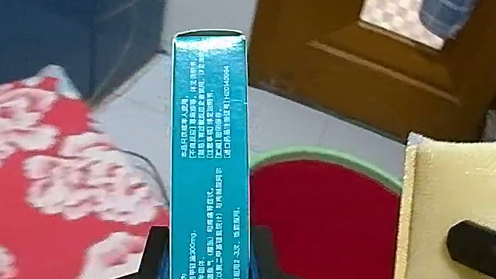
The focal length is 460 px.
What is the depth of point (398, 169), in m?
1.28
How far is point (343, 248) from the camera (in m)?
0.51
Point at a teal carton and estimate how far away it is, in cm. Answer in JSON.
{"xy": [209, 108], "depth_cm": 11.0}
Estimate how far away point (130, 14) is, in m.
1.25
